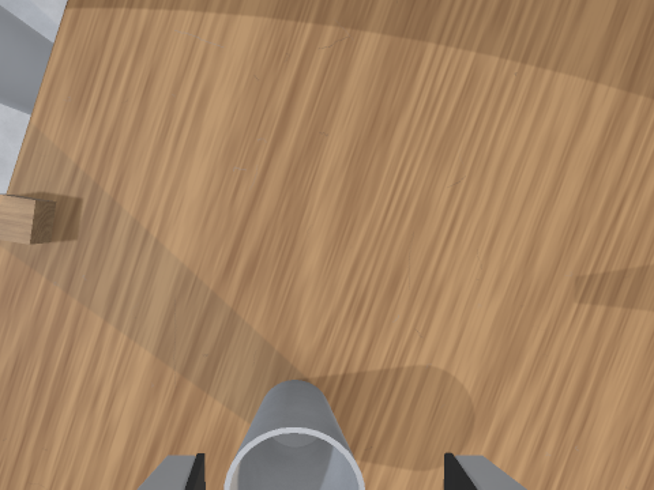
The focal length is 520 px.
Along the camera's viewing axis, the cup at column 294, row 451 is 14.7 inches out.
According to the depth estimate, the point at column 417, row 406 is 15.3 inches from the camera.
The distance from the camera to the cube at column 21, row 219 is 13.2 inches.
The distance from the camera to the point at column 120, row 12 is 14.2 inches.
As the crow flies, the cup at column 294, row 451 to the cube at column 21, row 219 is 9.8 inches.
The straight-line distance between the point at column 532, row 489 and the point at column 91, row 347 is 13.4 inches.
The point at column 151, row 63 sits 14.3 inches from the camera.
